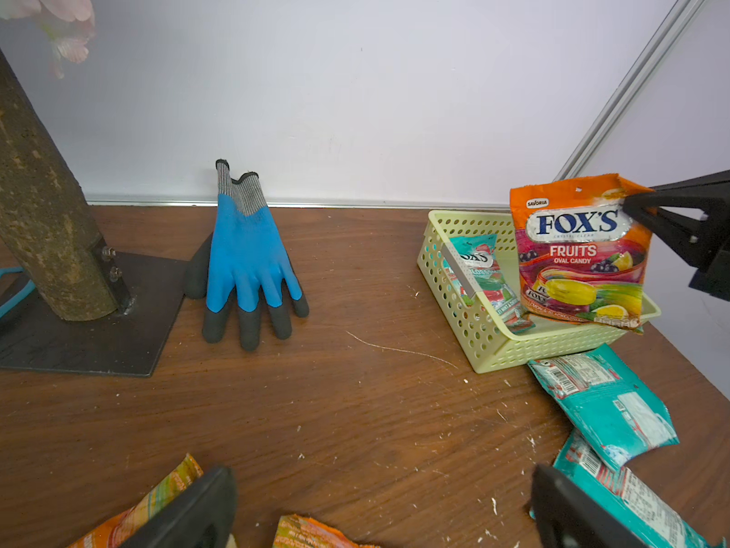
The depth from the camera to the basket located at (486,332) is 33.8 cm.
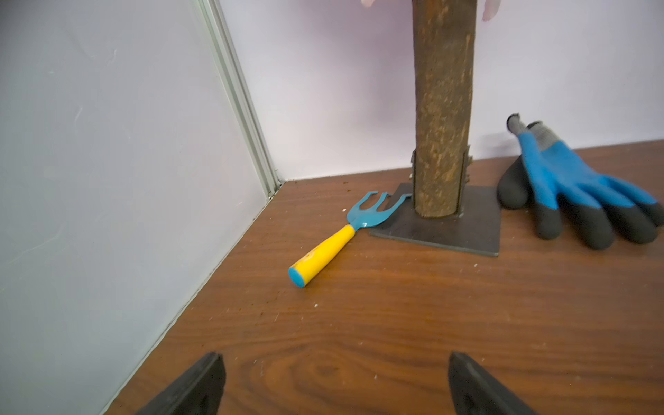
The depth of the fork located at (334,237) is 29.8 cm.
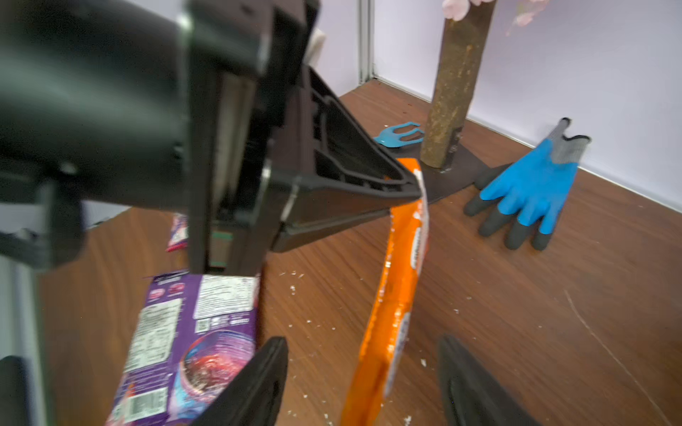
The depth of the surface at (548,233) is 32.5 cm.
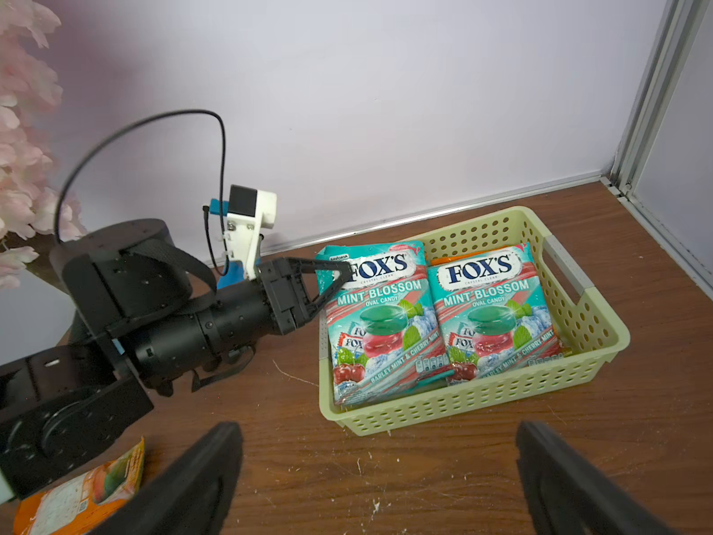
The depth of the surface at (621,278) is 39.0 cm.
